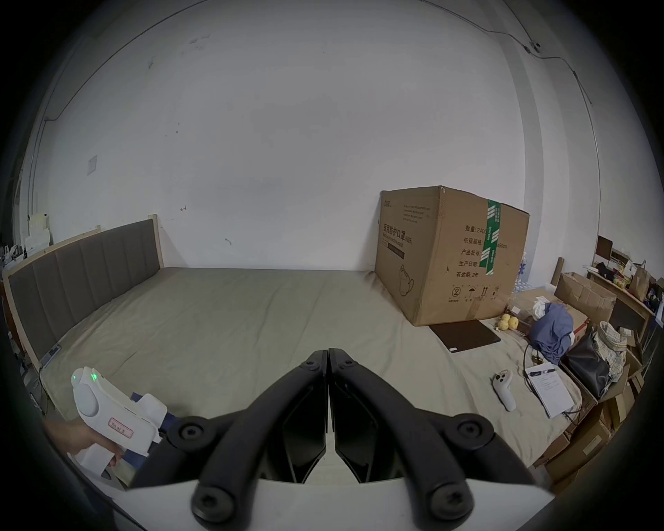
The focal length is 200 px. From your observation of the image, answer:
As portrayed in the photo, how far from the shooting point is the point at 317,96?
86.7 cm

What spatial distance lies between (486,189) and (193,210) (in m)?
2.05

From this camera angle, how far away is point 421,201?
63.8 centimetres

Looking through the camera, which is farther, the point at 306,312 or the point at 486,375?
the point at 306,312

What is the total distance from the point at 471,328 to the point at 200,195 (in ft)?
5.17

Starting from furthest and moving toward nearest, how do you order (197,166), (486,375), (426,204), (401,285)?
1. (197,166)
2. (401,285)
3. (426,204)
4. (486,375)

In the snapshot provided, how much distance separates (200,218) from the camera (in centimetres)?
104.4

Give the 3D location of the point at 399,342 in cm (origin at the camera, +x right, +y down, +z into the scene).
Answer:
(21.6, 24.3, 57.7)

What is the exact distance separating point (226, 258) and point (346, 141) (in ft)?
3.33

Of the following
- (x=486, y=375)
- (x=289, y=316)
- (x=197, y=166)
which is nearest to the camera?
(x=486, y=375)

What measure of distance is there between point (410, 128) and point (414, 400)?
4.380 ft

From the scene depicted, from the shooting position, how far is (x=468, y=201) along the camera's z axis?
20.72 inches

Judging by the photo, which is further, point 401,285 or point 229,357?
point 401,285

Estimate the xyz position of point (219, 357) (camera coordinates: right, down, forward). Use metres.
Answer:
(-0.314, 0.256, 0.453)

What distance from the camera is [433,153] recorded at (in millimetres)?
1013

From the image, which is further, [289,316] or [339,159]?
[339,159]

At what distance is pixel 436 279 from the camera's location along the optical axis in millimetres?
611

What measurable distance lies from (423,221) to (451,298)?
0.30 m

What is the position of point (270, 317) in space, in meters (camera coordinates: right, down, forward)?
(-0.221, 0.187, 0.671)

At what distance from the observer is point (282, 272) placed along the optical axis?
1114 millimetres

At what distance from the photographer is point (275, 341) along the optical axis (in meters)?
0.55

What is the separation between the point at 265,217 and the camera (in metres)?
1.09

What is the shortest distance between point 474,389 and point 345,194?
1.08 meters
